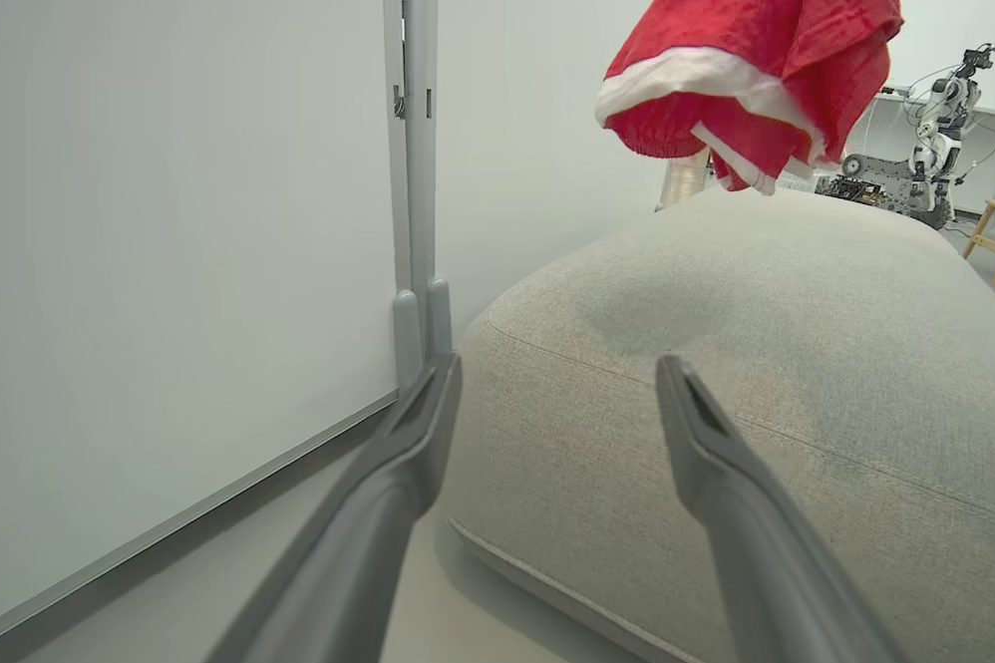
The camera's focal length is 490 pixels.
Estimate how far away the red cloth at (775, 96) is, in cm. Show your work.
True size ≈ 16.1 cm
Endpoints: (599, 96), (872, 96)
Apparent size = 872 - 599 = 273 px
Depth = focal length * true size / apparent size = 490 * 16.1 / 273 = 28.9 cm
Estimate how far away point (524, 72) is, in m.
0.763
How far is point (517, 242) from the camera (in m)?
0.910
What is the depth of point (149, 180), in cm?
39.4
